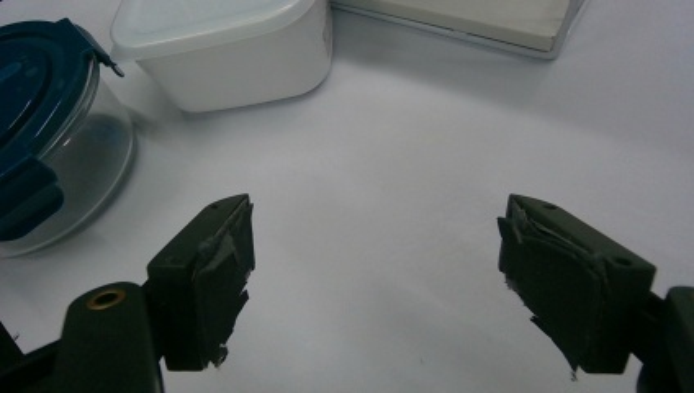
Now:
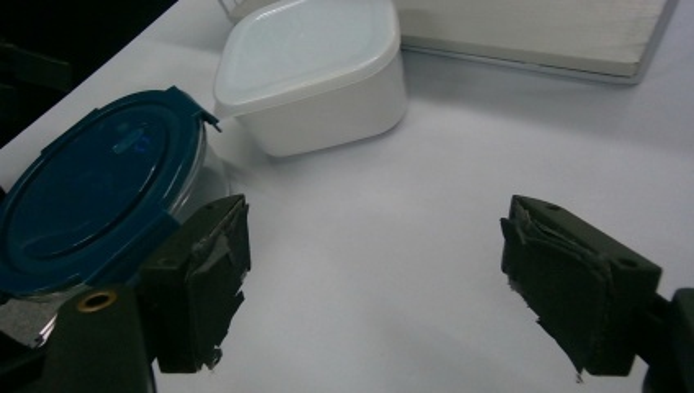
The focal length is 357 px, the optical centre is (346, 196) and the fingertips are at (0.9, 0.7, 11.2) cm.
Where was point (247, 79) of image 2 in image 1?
[150, 19]
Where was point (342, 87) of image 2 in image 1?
[254, 37]
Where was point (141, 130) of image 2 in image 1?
[20, 63]
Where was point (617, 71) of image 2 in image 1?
[536, 44]
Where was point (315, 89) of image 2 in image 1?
[223, 36]
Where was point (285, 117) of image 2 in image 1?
[193, 66]
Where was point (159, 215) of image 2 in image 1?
[24, 158]
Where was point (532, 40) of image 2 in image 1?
[460, 6]
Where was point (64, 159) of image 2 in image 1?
out of view
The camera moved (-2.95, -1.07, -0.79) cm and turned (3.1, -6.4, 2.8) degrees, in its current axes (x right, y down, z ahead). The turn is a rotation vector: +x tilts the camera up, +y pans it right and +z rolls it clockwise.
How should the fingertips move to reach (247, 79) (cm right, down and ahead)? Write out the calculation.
Match in image 1: (150, 19)
Lens distortion: small
Without the rotation = (150, 19) rotated by (-3.1, 6.4, -2.8) degrees = (196, 59)
Shift in x = 196 - 247 = -51 px
Pixels from centre = 196 - 346 = -150 px
Depth = (focal length * move right - pixels from centre * move ahead) / shift = (357 * (-2.95) - (-150) * (-0.79)) / (-51) = (-1053.15 - 118.5) / (-51) = -1171.65 / (-51) = 23.0 cm
Right of the camera = (x - centre x) * depth / focal length = (247 - 346) * 23.0 / 357 = -6.4 cm
Down from the camera = (y - centre y) * depth / focal length = (79 - 196) * 23.0 / 357 = -7.5 cm
Offset = (right, down, depth) - fingertips = (-6.4, -7.5, 23.0) - (0.9, 0.7, 11.2) = (-7.3, -8.2, 11.8) cm
If I closed now, would that point be between the fingertips? no
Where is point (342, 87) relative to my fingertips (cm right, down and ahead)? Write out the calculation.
Match in image 1: (254, 37)
Lens distortion: small
Without the rotation = (254, 37) rotated by (-3.1, 6.4, -2.8) degrees = (290, 66)
Shift in x = 290 - 342 = -52 px
Pixels from centre = 290 - 346 = -56 px
Depth = (focal length * move right - pixels from centre * move ahead) / shift = (357 * (-2.95) - (-56) * (-0.79)) / (-52) = (-1053.15 - 44.24) / (-52) = -1097.39 / (-52) = 21.1 cm
Right of the camera = (x - centre x) * depth / focal length = (342 - 346) * 21.1 / 357 = -0.2 cm
Down from the camera = (y - centre y) * depth / focal length = (87 - 196) * 21.1 / 357 = -6.4 cm
Offset = (right, down, depth) - fingertips = (-0.2, -6.4, 21.1) - (0.9, 0.7, 11.2) = (-1.1, -7.1, 9.9) cm
If I closed now, would that point be between the fingertips? no
